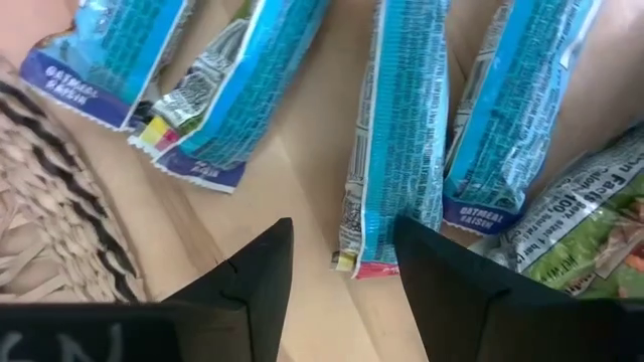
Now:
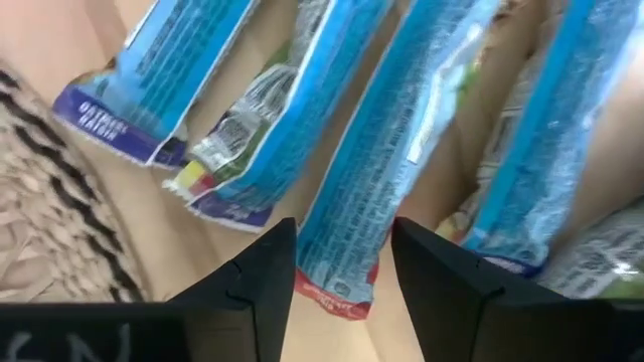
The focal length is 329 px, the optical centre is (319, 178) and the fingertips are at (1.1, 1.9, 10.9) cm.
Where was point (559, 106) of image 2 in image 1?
[532, 44]
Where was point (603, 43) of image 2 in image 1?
out of view
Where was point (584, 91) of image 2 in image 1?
[559, 25]
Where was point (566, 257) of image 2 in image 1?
[538, 202]
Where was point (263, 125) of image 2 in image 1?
[221, 79]
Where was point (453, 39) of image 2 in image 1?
out of view
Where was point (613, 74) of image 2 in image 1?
[592, 5]
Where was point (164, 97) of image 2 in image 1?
[127, 57]
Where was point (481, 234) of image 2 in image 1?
[457, 183]
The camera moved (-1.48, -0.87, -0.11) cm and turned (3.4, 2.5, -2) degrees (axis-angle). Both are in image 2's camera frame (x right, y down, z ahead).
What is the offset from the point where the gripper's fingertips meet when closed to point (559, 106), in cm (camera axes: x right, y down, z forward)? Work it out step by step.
In image 1: (532, 44)
Lens distortion: small
With the camera's turn undone = (532, 44) rotated by (-3.4, -2.5, 2) degrees = (512, 76)
Disparity in x = 512 - 559 = -47 px
Pixels from centre = 512 - 319 = 193 px
Depth = (focal length · move right - pixels from centre · move ahead) / disparity = (329 · (-1.48) - 193 · (-0.11)) / (-47) = (-486.92 - (-21.23)) / (-47) = -465.69 / (-47) = 9.9 cm
Right of the camera = (x - centre x) · depth / focal length = (559 - 319) · 9.9 / 329 = 7.2 cm
Down from the camera = (y - centre y) · depth / focal length = (106 - 178) · 9.9 / 329 = -2.2 cm
Offset = (right, down, depth) - fingertips = (7.2, -2.2, 9.9) - (1.1, 1.9, 10.9) = (6.1, -4.1, -1.0) cm
Between the fingers? no
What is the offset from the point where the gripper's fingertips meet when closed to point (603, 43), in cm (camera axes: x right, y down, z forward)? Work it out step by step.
In image 1: out of view, so can't triangulate
Depth by eye ≈ 9.3 cm
Right of the camera = (x - centre x) · depth / focal length = (603 - 319) · 9.3 / 329 = 8.0 cm
Down from the camera = (y - centre y) · depth / focal length = (43 - 178) · 9.3 / 329 = -3.8 cm
Offset = (right, down, depth) - fingertips = (8.0, -3.8, 9.3) - (1.1, 1.9, 10.9) = (6.9, -5.7, -1.6) cm
Between the fingers? no
